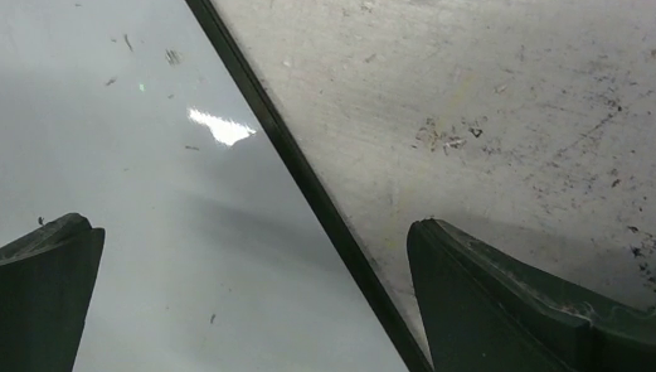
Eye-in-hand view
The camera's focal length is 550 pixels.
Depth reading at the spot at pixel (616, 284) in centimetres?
About 16.1 centimetres
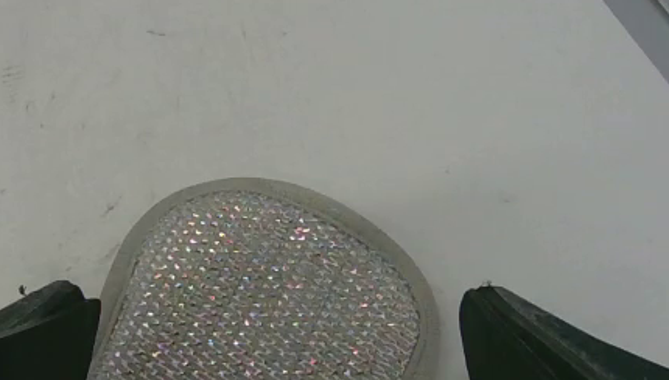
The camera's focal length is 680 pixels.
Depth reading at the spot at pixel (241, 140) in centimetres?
About 22.8 centimetres
